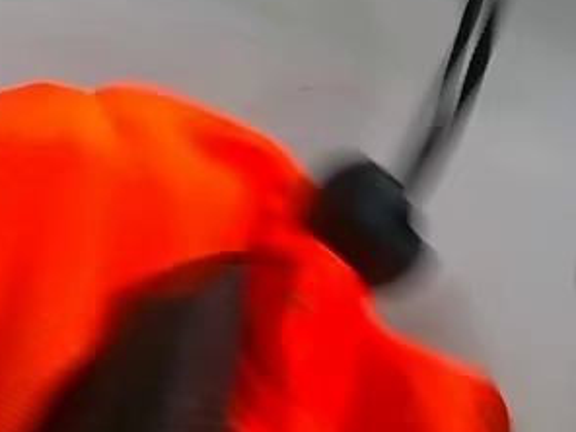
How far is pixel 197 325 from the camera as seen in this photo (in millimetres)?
85

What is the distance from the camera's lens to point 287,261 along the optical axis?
105 millimetres

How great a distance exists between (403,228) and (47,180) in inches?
1.86

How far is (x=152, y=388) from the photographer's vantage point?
7.3 centimetres

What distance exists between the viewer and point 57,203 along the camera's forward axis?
0.099 metres

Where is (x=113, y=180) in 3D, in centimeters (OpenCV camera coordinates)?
(-2.3, -0.5, 10.5)

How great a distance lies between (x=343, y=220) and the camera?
10.4cm

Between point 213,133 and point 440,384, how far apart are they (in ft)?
0.169

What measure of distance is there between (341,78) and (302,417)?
78 millimetres

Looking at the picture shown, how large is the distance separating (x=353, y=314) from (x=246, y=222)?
0.020 meters

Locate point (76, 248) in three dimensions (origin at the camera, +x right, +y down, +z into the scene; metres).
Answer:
(-0.026, 0.004, 0.095)

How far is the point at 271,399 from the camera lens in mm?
98

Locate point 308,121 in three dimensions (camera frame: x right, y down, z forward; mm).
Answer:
(4, -18, 146)

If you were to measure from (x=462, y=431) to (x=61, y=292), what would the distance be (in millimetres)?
51

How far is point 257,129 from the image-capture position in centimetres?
14.4

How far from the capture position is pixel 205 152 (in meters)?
0.118

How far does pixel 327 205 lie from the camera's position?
0.106 m
